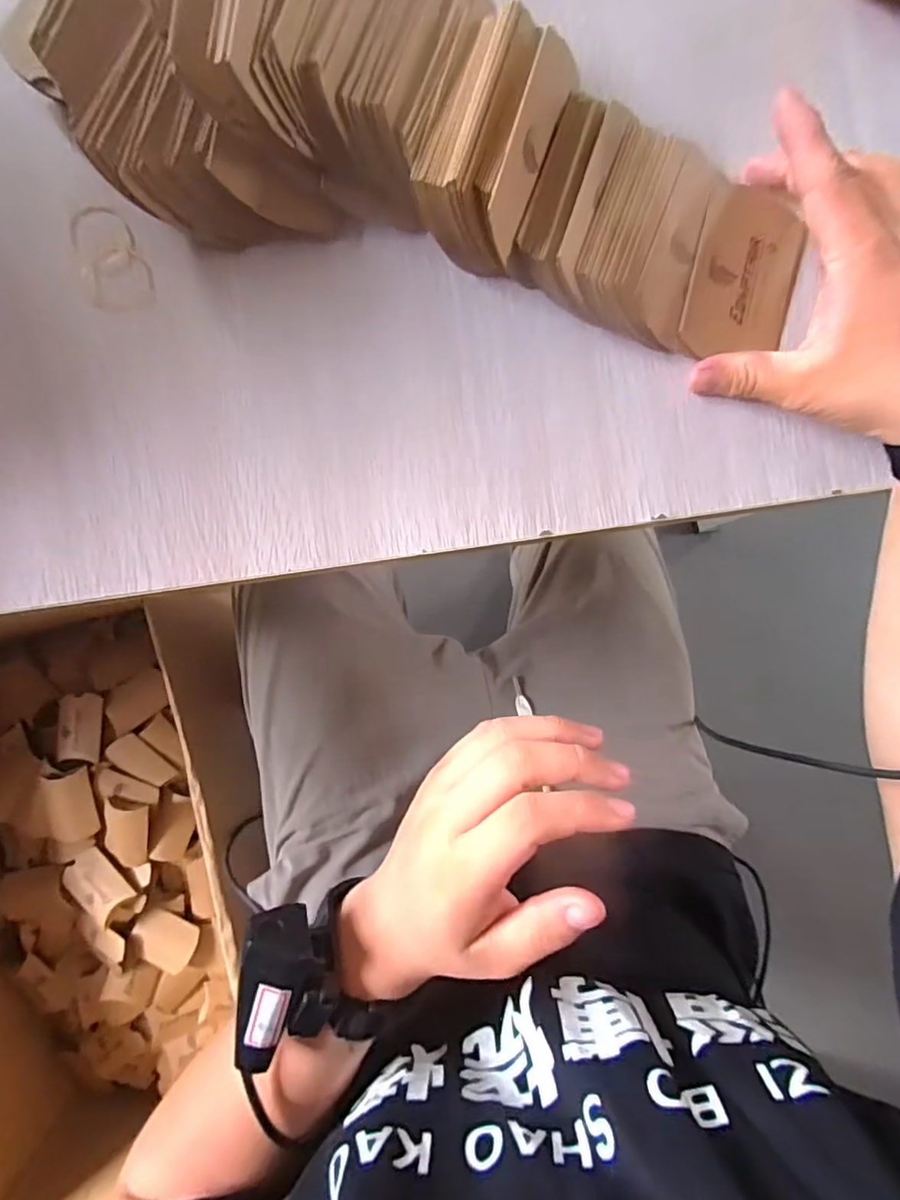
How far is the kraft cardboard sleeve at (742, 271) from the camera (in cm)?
29.6
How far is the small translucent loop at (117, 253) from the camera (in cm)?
29.0
